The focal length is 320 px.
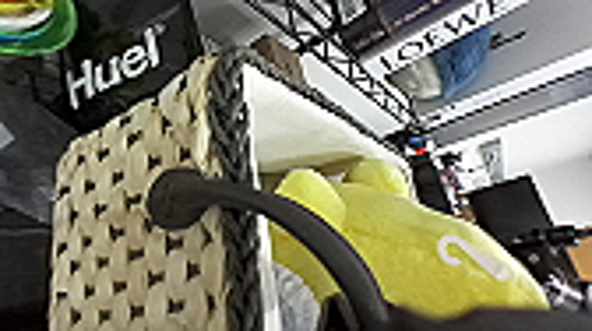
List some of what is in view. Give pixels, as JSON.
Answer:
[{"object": "cream-and-dark woven basket", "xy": [125, 237]}, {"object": "yellow plush toy", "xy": [396, 248]}, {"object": "black Huel bag", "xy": [114, 61]}]

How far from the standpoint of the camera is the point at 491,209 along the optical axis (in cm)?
190.7
